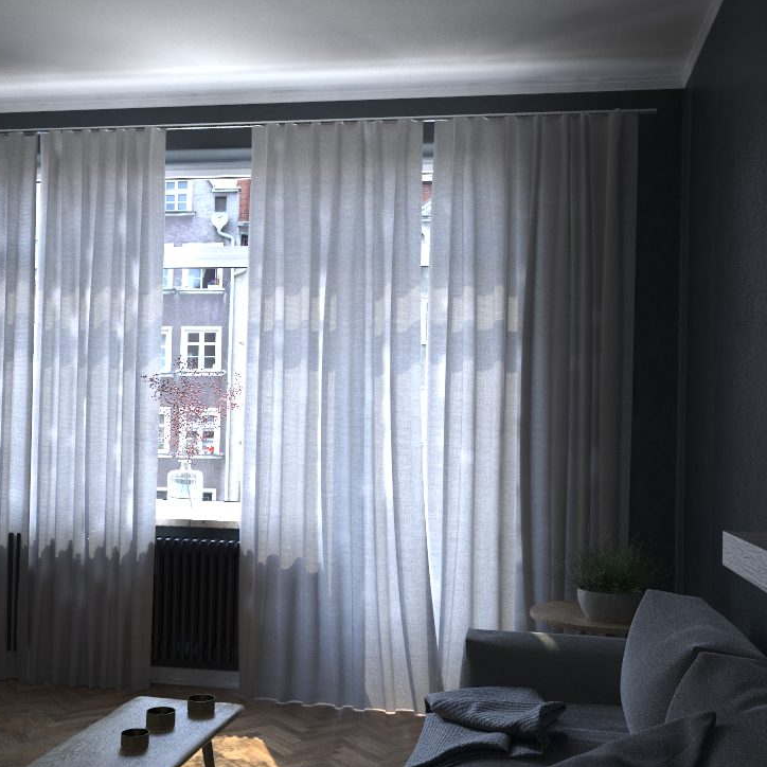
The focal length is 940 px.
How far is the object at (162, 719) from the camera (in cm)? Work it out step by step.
Edge pixels: (120, 741), (214, 697)
Real span ≈ 25.6 cm
Apparent span = √((214 − 120)² + (741 − 697)²) = 104 px
Depth = focal length × real span ÷ apparent span = 940 × 25.6 ÷ 104 = 231.4 cm
